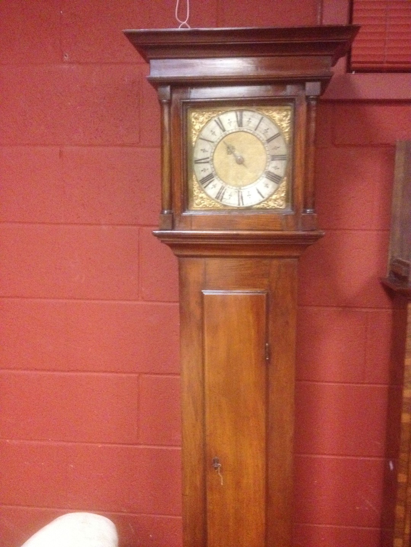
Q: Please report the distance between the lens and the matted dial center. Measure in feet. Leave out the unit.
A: 5.9
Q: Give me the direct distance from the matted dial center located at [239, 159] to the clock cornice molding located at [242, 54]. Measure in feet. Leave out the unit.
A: 0.8
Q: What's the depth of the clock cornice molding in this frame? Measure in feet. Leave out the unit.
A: 5.7
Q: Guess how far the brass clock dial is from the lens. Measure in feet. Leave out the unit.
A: 5.9
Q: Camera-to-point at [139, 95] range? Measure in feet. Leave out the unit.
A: 6.9
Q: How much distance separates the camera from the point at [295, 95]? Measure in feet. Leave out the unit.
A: 5.8
